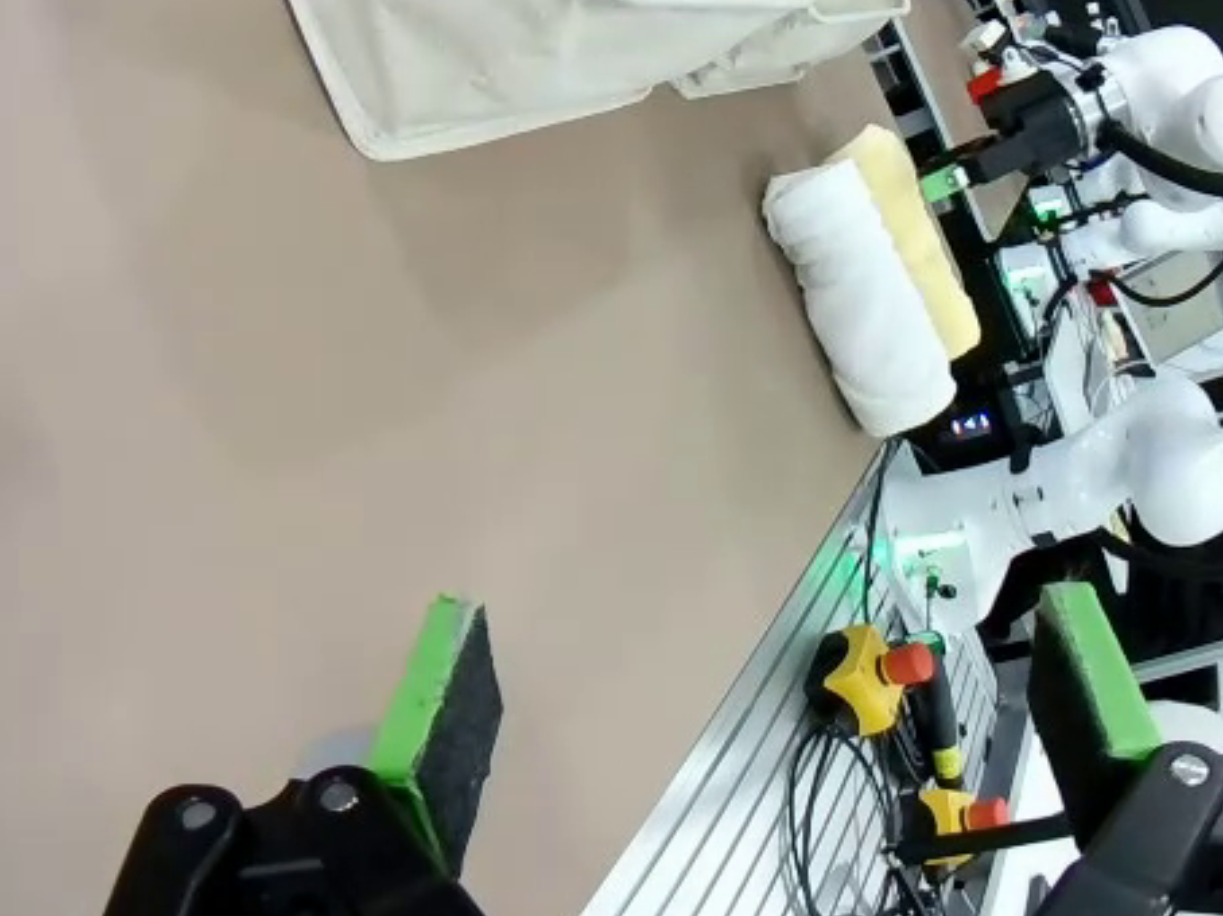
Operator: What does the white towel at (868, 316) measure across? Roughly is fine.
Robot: 8 centimeters
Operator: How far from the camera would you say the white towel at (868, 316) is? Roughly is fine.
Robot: 71 centimeters
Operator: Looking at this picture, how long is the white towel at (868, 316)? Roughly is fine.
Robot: 20 centimeters
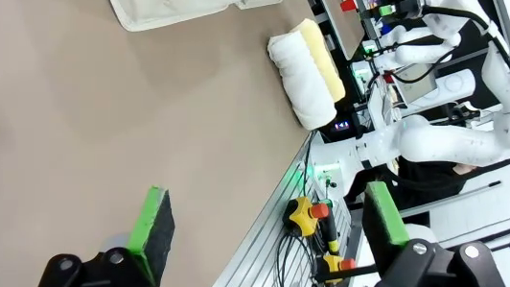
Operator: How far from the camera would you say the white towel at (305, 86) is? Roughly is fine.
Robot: 71 centimeters
